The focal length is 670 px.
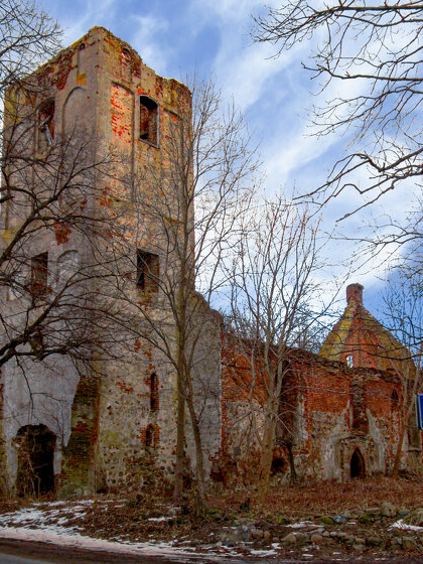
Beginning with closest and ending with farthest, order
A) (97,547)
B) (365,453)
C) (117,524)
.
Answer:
(97,547) → (117,524) → (365,453)

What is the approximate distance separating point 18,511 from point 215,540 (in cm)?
601

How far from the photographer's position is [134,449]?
63.6ft

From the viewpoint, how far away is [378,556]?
954 centimetres

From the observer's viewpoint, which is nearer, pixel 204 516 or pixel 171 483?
pixel 204 516

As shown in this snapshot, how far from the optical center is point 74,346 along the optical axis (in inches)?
622

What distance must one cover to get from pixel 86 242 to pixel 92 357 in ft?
12.9

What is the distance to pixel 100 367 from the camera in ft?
62.2

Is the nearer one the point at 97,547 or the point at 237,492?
the point at 97,547

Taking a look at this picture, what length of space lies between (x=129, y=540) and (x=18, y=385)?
10.1 m

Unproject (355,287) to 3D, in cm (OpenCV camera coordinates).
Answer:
(867, 35, 4078)

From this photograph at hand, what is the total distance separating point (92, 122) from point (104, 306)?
6.12 meters

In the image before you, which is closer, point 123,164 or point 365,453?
point 123,164

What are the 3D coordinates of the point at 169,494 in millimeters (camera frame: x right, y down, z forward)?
(-1239, 6289, 19542)

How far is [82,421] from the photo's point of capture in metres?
18.4

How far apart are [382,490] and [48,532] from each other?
1198 cm

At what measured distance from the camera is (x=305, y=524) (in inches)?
452

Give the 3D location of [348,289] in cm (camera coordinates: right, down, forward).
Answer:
(830, 47, 4073)

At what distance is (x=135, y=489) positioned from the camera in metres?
19.0

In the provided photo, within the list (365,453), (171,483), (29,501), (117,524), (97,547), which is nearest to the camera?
(97,547)

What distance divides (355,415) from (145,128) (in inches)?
590

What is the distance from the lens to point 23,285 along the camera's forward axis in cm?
1609

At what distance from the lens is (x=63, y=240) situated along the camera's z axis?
2041cm
